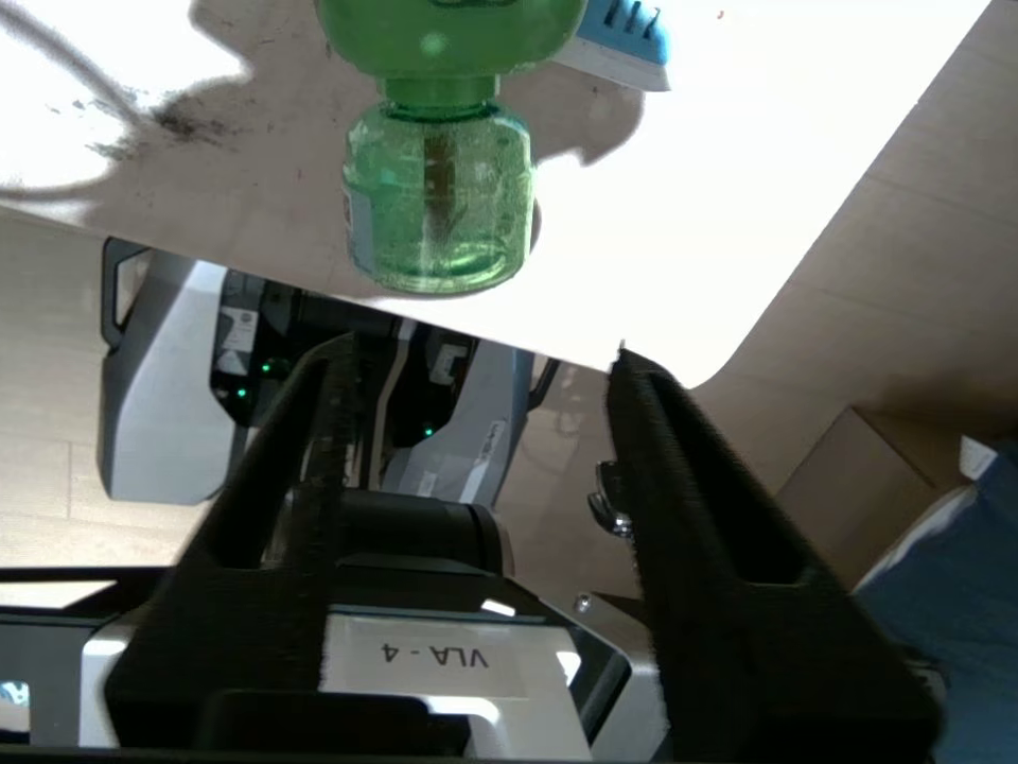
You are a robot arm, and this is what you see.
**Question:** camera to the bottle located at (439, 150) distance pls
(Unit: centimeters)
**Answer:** 13.9 centimeters

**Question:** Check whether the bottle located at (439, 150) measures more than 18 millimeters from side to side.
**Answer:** yes

